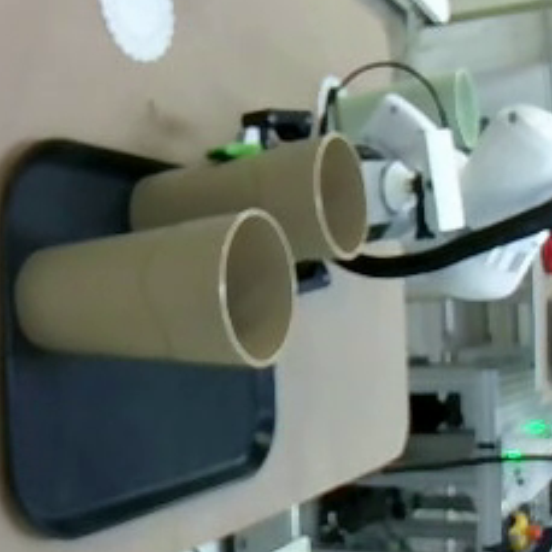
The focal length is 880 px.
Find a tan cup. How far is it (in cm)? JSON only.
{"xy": [201, 290], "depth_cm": 45.3}
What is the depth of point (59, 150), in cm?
56.4
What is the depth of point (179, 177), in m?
0.625
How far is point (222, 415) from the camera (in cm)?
74.6
